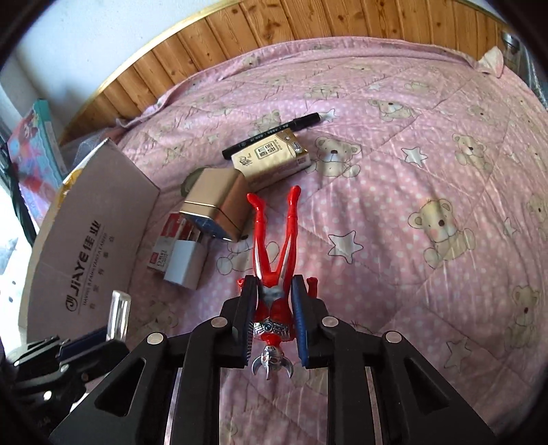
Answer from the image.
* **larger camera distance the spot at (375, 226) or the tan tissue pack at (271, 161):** The tan tissue pack at (271, 161).
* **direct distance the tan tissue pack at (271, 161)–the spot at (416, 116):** 8.1 in.
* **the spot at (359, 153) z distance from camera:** 7.8 in.
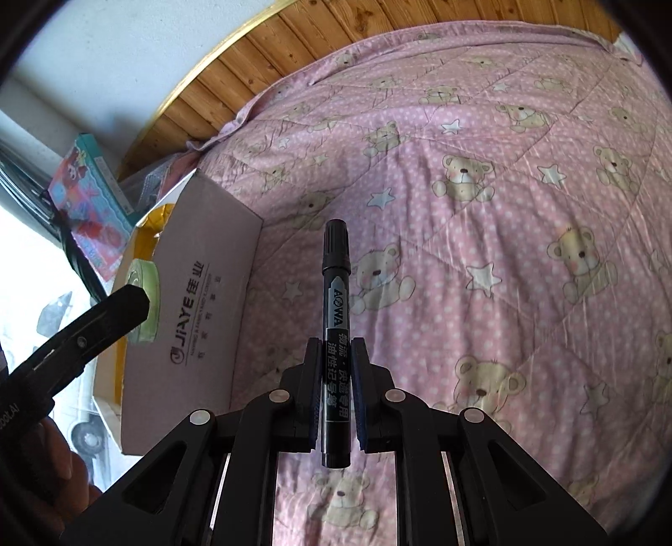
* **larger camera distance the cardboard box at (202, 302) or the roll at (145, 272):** The cardboard box.
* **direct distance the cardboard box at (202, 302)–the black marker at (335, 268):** 6.7 in.
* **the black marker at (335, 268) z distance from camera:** 5.4 in.
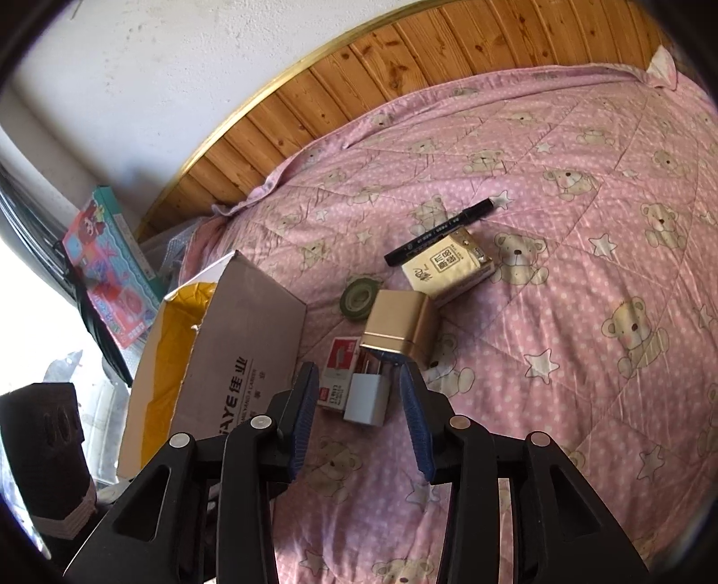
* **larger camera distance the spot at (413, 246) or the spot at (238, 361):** The spot at (413, 246).
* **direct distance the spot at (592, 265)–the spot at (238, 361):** 13.1 in.
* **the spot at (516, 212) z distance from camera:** 9.5 in.
